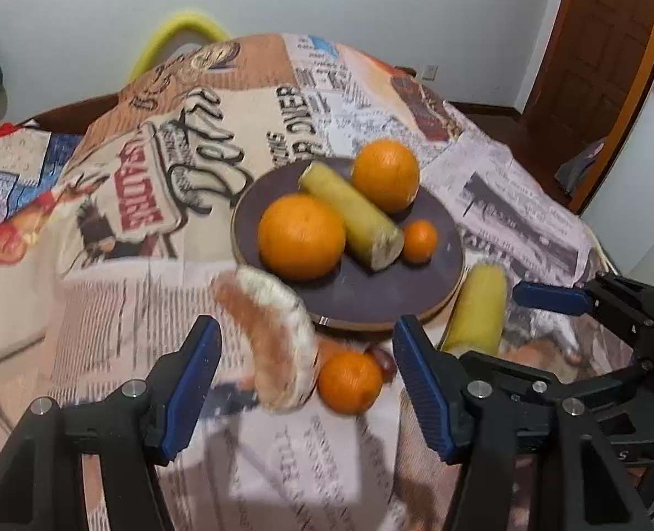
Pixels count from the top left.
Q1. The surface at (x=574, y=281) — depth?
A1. 12.3 inches.

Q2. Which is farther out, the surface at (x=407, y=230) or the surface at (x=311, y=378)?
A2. The surface at (x=407, y=230).

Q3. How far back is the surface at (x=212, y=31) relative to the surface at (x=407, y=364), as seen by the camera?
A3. 38.4 inches.

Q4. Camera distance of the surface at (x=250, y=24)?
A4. 44.7 inches.

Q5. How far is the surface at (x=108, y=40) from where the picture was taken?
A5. 36.7 inches.

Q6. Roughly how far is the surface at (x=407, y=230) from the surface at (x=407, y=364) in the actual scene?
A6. 7.2 inches.

